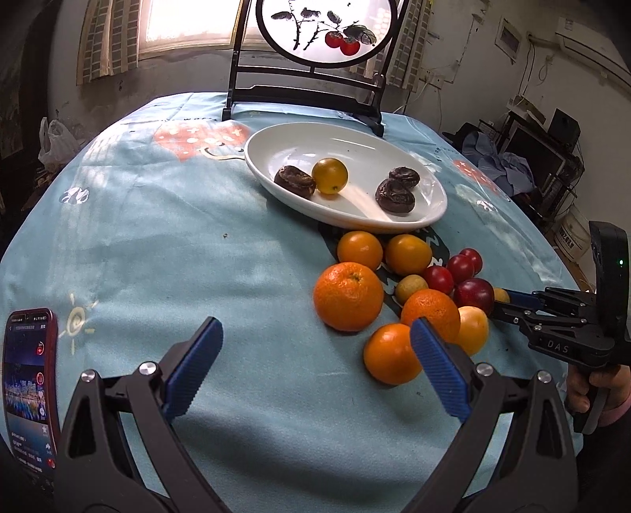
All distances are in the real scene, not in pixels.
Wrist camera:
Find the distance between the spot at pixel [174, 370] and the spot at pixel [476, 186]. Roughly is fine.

54 cm

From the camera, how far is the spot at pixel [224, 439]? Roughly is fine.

9 cm

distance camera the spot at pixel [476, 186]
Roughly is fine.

41 cm

